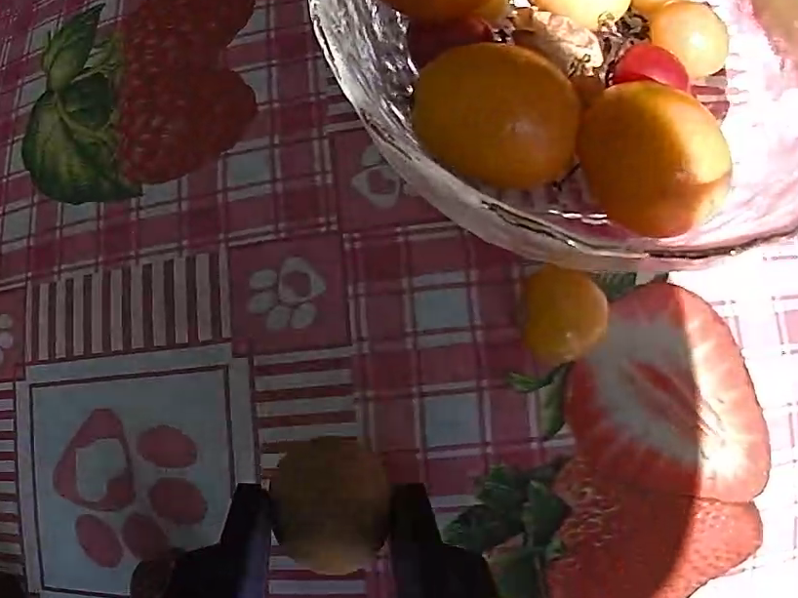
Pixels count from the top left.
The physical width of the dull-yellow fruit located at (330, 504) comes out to 0.9 inches.
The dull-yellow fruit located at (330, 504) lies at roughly 4.2 inches from the camera.
